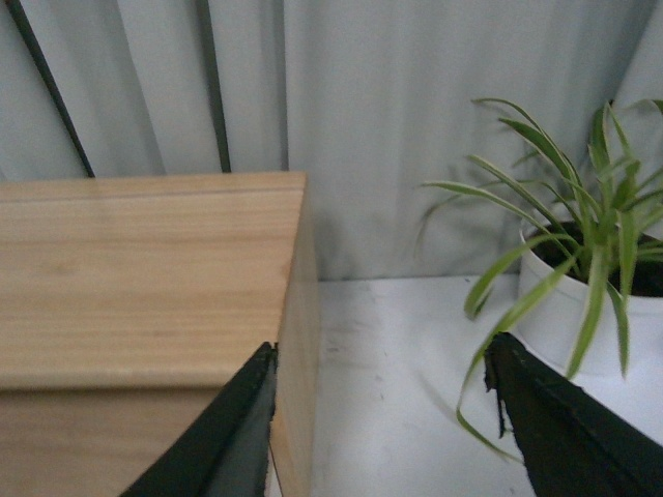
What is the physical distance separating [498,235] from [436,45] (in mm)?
277

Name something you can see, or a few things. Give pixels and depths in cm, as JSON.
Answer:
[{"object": "white pot", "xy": [560, 312], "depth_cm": 43.4}]

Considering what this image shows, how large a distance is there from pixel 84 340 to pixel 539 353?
0.480 m

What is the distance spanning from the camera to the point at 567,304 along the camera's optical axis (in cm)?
42.0

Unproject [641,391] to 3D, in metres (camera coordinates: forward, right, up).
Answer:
(0.450, 0.341, -0.153)

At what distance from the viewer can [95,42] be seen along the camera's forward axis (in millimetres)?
413

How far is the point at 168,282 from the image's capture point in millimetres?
291

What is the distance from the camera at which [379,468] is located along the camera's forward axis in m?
0.396

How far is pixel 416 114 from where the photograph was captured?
46.5cm

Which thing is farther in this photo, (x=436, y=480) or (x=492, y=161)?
(x=492, y=161)

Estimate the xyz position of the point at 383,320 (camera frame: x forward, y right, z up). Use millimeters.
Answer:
(568, 71, -92)

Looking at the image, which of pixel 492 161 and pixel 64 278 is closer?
pixel 64 278

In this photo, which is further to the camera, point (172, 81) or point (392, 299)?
point (392, 299)

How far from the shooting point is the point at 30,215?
392 mm

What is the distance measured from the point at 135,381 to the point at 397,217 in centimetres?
40.3

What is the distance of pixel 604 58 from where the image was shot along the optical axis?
0.436 m

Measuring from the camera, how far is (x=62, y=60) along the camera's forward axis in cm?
41.4

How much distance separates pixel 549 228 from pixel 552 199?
63 mm
